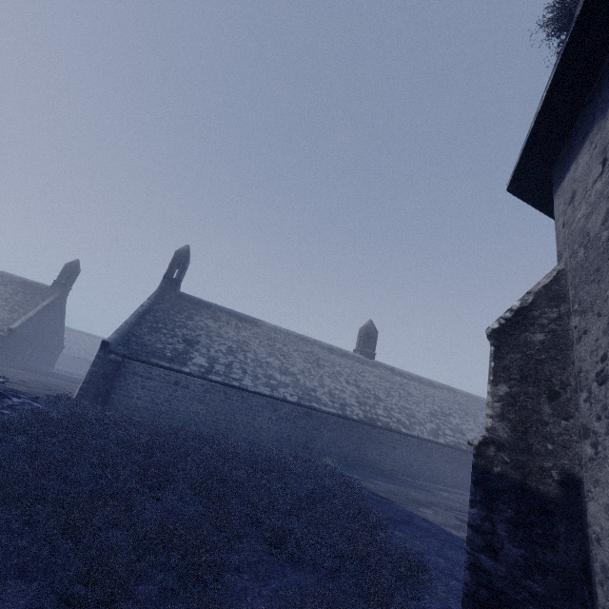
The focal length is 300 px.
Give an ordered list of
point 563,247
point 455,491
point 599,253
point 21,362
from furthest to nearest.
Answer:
point 21,362 > point 455,491 > point 563,247 > point 599,253

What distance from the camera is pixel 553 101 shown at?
4.59m

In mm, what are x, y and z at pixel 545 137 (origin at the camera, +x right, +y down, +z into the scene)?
(4091, -2832, 5164)

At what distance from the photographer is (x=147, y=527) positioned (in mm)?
3350

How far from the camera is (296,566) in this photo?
4273 mm

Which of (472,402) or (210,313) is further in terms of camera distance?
(472,402)

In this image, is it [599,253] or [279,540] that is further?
[279,540]

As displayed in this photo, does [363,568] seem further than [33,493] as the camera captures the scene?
Yes

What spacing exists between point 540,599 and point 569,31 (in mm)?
6927

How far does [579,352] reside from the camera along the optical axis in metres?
4.09

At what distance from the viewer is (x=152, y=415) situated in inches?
655

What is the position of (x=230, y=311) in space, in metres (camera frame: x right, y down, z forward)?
(-6.29, 0.61, 25.98)

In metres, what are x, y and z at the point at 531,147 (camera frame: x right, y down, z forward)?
(3.97, -2.76, 5.33)

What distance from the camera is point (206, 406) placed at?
698 inches

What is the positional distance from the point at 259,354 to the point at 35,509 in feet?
63.7

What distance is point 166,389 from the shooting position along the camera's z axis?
677 inches

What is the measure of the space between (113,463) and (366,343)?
87.7 feet

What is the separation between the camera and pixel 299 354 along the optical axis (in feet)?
81.8

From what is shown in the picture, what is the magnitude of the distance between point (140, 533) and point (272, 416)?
16.2 m

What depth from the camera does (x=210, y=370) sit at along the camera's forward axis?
18.6 m

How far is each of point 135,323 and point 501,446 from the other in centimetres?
2005

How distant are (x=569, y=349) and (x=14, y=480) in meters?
7.34

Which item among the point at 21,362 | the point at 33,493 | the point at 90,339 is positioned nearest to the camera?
the point at 33,493
